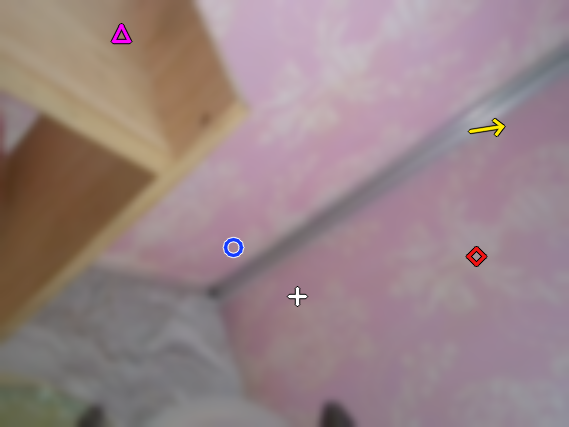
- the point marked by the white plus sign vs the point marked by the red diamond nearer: the point marked by the red diamond
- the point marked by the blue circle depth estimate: 0.91 m
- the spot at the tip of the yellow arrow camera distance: 0.83 m
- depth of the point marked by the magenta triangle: 0.26 m
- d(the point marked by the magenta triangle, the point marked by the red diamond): 0.73 m
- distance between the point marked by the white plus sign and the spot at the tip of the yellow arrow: 0.53 m
